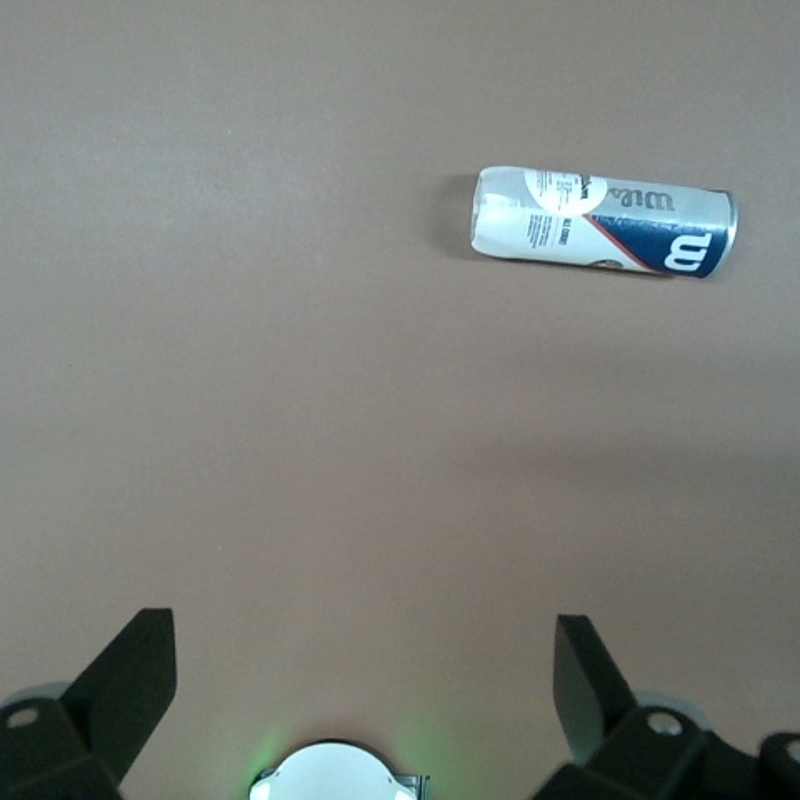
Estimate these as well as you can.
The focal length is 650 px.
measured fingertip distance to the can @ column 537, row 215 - 17.3 in
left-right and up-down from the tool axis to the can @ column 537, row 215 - 4.6 in to the right; 7.3 in up
